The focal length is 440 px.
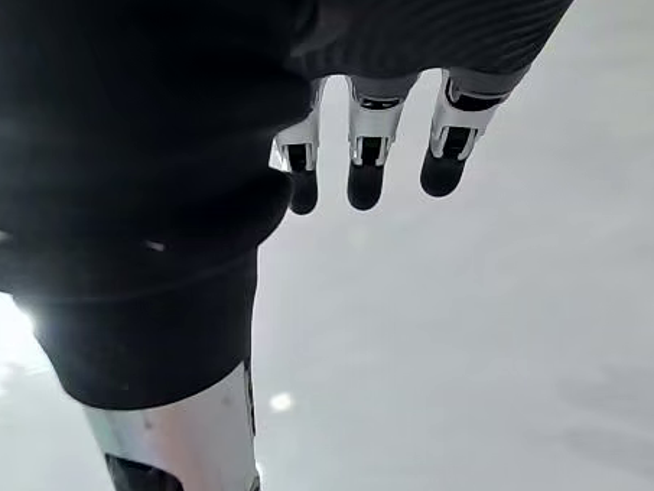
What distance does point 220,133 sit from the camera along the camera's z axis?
50 mm

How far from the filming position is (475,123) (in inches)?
6.08

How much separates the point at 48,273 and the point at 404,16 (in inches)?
2.33

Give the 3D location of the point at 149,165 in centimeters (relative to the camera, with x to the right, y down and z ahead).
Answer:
(-1.9, -0.9, 4.7)

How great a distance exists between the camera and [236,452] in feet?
0.22

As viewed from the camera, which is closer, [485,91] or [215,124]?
[215,124]

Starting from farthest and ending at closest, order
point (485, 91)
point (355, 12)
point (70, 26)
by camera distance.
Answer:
point (485, 91) > point (355, 12) > point (70, 26)

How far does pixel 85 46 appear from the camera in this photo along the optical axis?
0.133ft

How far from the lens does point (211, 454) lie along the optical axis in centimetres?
6.3

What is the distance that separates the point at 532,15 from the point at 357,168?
117mm

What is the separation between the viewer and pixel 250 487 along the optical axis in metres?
0.07

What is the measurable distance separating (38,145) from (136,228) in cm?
1.2

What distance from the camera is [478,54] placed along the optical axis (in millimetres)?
81

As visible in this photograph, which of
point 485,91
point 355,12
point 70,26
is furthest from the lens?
point 485,91

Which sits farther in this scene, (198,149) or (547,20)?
(547,20)

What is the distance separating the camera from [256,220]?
5.8 centimetres

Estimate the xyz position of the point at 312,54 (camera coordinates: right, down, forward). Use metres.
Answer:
(-0.002, -0.028, 0.068)

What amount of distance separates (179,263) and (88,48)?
0.02m

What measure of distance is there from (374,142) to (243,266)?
0.413 feet

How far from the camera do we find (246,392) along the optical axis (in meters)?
0.07

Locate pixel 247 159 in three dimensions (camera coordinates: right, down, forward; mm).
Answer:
(-10, -11, 55)

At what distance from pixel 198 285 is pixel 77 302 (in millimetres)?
14
